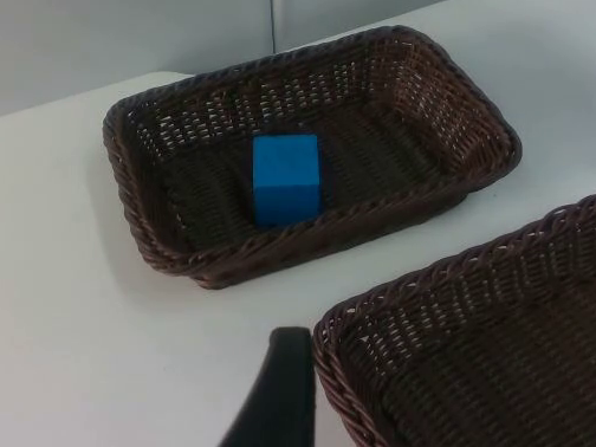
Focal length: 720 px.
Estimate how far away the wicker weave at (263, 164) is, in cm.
56.3
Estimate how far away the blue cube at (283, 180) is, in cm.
52.4
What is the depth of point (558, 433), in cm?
44.6
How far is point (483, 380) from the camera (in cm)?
47.3
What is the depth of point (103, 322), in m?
0.533
